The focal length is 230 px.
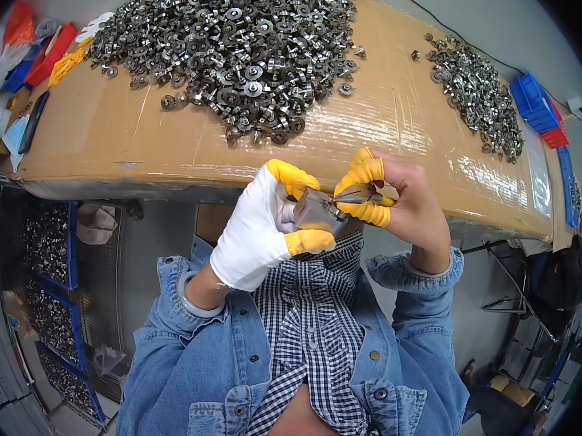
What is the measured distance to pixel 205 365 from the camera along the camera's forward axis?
7.59 inches

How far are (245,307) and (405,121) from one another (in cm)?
36.4

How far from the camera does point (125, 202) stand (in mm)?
815

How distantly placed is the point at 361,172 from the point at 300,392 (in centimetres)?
21.9

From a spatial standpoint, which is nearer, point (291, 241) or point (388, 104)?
point (291, 241)

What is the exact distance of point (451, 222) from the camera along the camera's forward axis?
30.8 cm

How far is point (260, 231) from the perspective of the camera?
0.628 ft

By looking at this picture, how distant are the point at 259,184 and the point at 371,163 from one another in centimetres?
9.9

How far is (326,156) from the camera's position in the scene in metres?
0.27

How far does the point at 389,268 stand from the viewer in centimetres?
31.2

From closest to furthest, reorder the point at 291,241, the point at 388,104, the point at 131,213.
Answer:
the point at 291,241 → the point at 388,104 → the point at 131,213

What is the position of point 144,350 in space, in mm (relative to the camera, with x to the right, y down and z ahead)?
(-187, 173, 206)

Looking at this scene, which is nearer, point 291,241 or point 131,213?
point 291,241

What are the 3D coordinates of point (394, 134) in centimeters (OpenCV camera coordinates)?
(15.1, -12.0, 28.3)

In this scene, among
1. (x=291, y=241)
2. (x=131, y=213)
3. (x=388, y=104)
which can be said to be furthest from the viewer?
(x=131, y=213)

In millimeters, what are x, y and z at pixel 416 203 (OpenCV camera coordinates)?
(108, -13, 170)

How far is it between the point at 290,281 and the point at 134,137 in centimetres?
35.1

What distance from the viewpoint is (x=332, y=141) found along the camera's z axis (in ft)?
0.90

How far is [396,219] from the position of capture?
183 millimetres

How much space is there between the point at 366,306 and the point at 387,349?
149 mm

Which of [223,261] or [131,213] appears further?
[131,213]

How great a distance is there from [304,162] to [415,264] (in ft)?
0.63

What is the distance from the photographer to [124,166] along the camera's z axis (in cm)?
24.6
